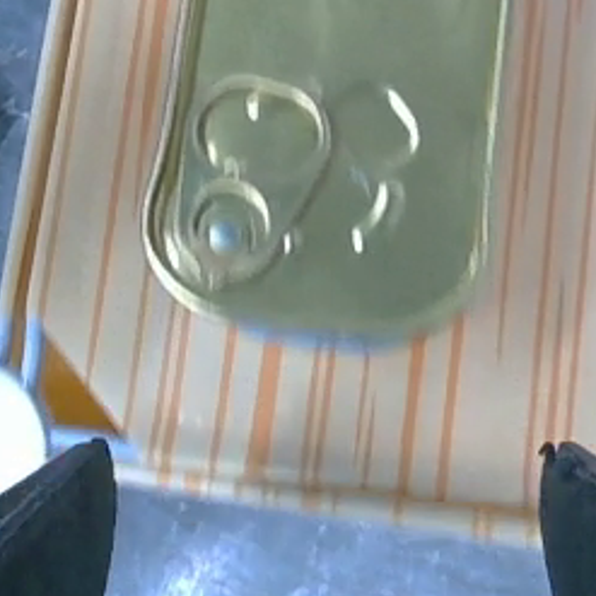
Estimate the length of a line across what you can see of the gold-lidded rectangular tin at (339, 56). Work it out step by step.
True size ≈ 5.2 cm
Edges: (181, 36), (499, 77)
Size in the image = √((499 − 181)² + (77 − 36)²) = 321 px
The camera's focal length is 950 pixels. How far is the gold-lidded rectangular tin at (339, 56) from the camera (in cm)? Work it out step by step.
Distance = focal length × true size / size in the image = 950 × 5.2 / 321 = 15.4 cm
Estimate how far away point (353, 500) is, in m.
0.188
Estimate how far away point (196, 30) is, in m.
0.153
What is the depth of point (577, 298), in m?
0.192
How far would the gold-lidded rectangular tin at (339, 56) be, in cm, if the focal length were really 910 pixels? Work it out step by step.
Distance = focal length × true size / size in the image = 910 × 5.2 / 321 = 14.7 cm
